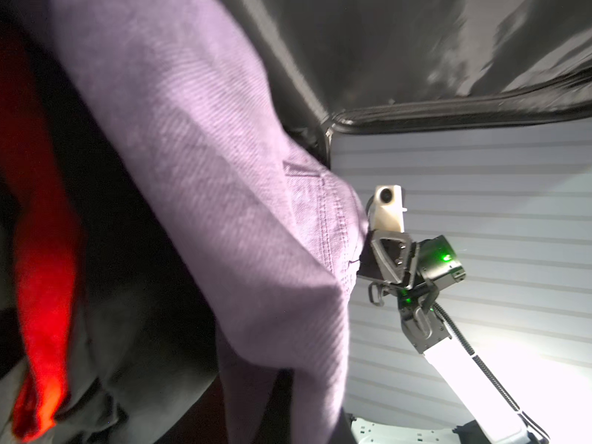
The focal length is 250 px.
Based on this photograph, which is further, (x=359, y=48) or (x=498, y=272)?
(x=498, y=272)

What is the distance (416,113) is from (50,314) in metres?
0.370

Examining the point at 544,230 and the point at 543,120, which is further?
the point at 544,230

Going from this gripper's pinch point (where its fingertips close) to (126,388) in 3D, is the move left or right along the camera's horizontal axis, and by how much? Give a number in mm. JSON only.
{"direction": "left", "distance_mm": 81}

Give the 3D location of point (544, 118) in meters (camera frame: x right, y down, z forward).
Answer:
(0.290, -0.113, 0.283)

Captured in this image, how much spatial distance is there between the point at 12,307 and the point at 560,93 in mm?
455

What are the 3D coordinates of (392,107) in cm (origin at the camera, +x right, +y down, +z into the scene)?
(12.1, -13.5, 31.0)

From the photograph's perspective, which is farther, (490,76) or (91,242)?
(490,76)

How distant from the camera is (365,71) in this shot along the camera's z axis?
25.1cm

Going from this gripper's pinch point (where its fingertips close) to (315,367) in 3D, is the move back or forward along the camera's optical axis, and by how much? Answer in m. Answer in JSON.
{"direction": "back", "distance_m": 0.027}

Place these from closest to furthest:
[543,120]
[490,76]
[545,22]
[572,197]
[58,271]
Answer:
[58,271] < [545,22] < [490,76] < [543,120] < [572,197]

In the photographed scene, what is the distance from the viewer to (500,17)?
17.6cm

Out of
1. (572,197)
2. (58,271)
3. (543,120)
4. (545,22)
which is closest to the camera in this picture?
(58,271)

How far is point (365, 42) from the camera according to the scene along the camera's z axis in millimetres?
214

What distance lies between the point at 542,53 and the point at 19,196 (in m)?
0.356

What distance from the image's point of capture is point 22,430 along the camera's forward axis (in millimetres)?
112

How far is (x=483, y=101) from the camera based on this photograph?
0.282m

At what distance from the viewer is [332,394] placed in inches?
2.53

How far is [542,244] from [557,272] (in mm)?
74

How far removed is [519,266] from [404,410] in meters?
0.512

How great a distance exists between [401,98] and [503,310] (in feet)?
2.232

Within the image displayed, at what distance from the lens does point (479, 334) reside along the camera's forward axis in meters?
0.681

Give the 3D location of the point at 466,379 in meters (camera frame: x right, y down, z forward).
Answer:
(0.278, 0.239, 0.397)

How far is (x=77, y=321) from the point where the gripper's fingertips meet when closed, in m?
0.102

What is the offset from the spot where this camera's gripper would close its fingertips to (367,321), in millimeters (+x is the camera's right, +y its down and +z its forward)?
(228, 248, 699)

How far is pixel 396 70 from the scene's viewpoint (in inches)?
9.64

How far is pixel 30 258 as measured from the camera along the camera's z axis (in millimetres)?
106
